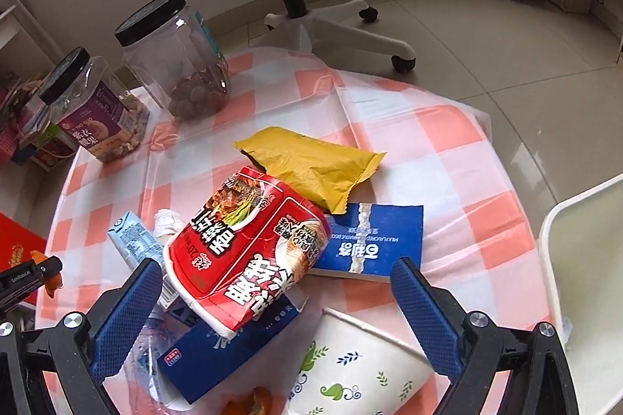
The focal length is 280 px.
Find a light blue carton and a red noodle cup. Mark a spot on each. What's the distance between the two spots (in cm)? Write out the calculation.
Light blue carton: at (134, 241), depth ≈ 21.5 cm
Red noodle cup: at (251, 250), depth ≈ 14.6 cm
Gap across the image ≈ 10.9 cm
Depth gap = 21.5 − 14.6 = 6.9 cm
Straight-line distance = √(gap across the image² + depth gap²) = √(10.9² + 6.9²) = 12.9 cm
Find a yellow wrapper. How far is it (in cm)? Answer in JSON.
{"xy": [315, 163], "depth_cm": 22.4}
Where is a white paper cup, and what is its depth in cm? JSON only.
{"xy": [351, 378], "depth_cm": 12.2}
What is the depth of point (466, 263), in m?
0.170
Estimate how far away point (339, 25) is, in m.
0.604
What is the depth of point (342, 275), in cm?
19.2
